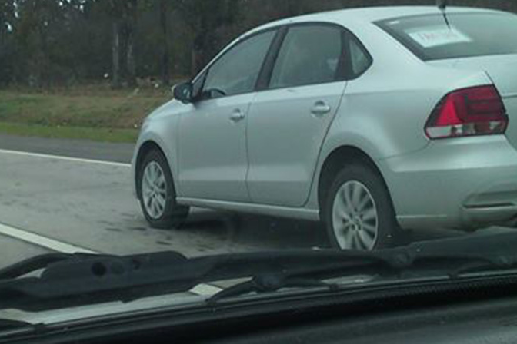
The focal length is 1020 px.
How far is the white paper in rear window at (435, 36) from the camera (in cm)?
644.1
